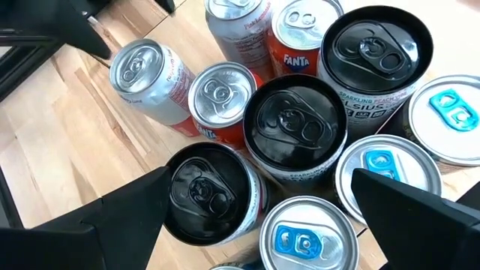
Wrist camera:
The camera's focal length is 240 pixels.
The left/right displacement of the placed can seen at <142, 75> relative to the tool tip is 9.9 centimetres left.
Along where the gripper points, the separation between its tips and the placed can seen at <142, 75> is 11.8 centimetres.
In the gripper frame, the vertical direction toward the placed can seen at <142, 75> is up.
